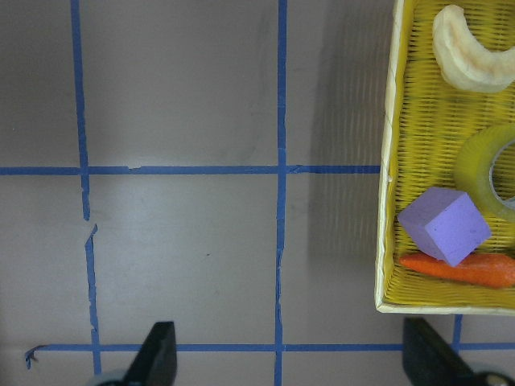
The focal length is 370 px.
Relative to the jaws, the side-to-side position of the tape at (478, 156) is 9.0 in to the right.
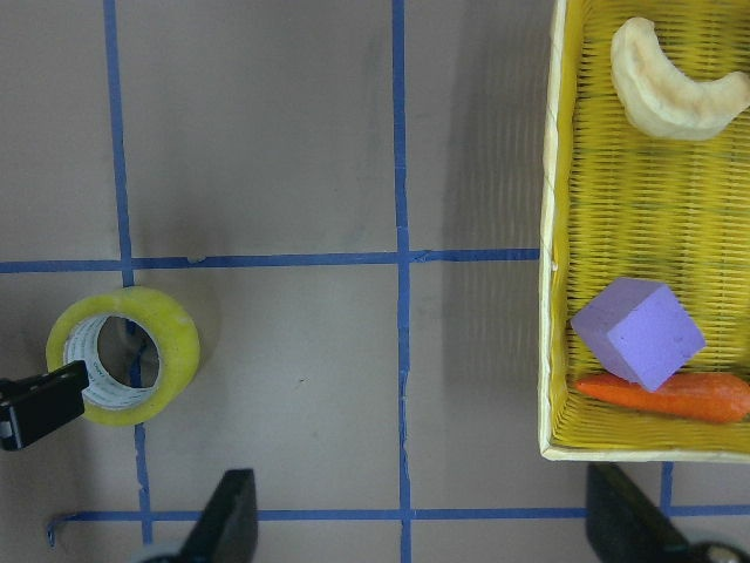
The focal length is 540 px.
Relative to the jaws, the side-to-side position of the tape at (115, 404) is 9.3 in to the left.
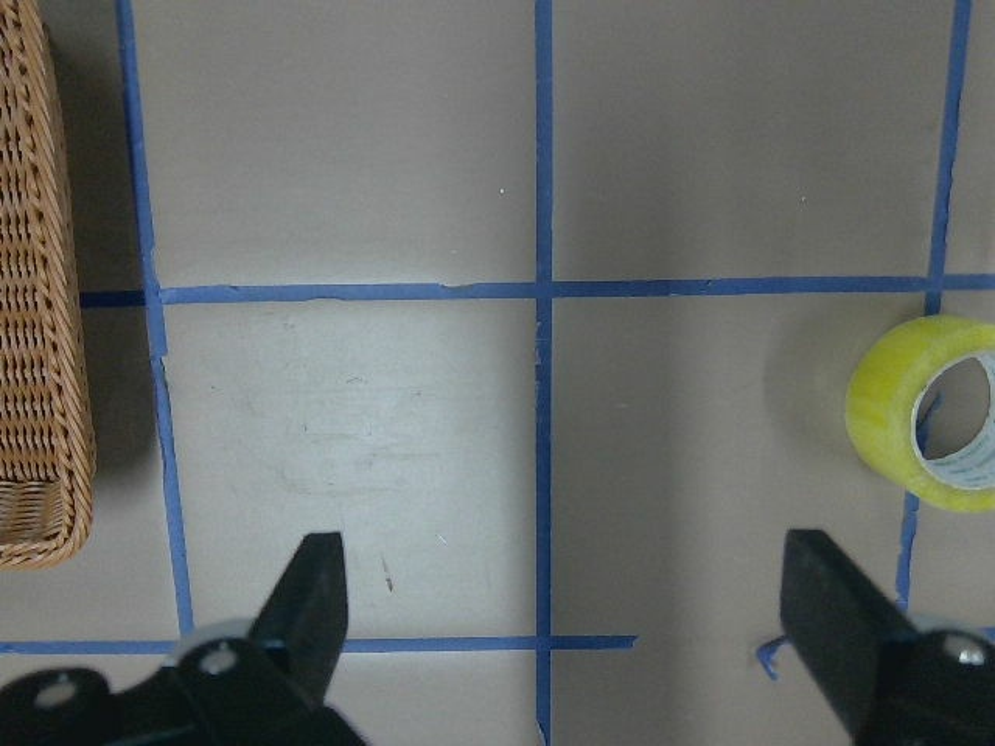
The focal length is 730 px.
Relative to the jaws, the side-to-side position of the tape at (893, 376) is 8.1 in to the right.
